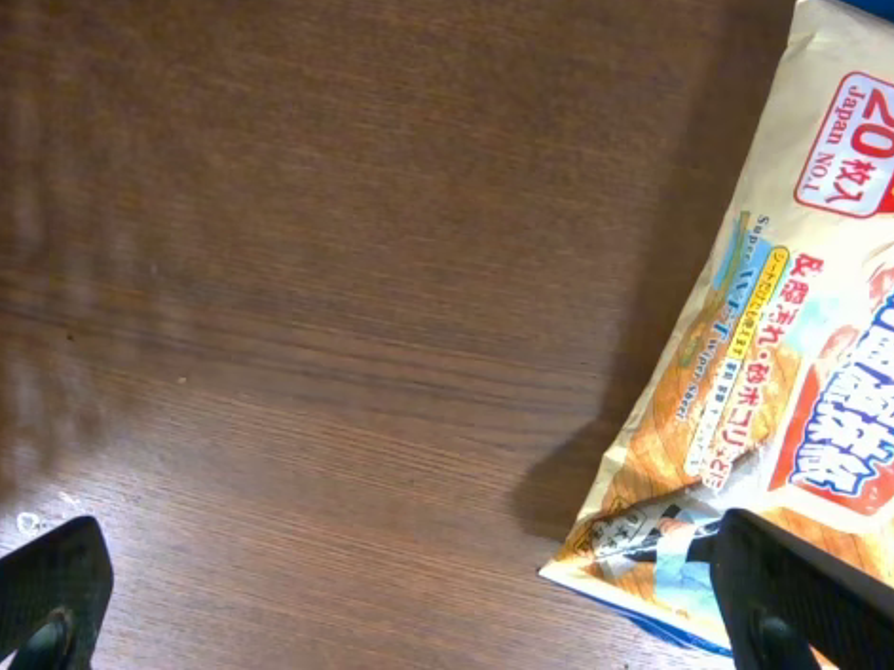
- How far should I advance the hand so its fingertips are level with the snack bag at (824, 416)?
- 9.1 cm ahead.
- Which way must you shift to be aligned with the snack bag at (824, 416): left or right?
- Going by the photo, right.
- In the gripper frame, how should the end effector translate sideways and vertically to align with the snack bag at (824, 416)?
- Go 13.0 cm right and 3.7 cm down.
